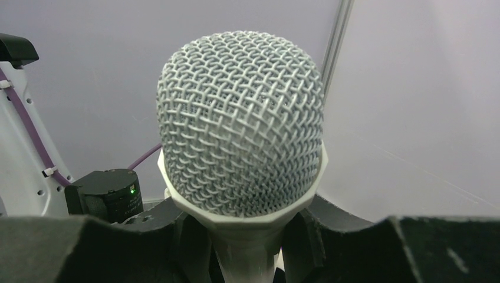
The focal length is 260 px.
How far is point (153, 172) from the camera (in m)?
0.726
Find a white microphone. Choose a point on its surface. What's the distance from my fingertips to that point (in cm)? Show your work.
Where the fingertips would meet: at (246, 171), depth ≈ 15.0 cm
White microphone: at (240, 95), depth ≈ 6.0 cm
Forward = object depth − fingertip depth = 6.0 − 15.0 = -9.0 cm
Right of the fingertips ≈ 0.0 cm
Down from the fingertips ≈ -2.8 cm
Straight-line distance = √(forward² + right² + down²) = √((-9.0)² + 0.0² + (-2.8)²) = 9.4 cm
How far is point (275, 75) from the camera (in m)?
0.063
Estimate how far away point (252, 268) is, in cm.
10.1
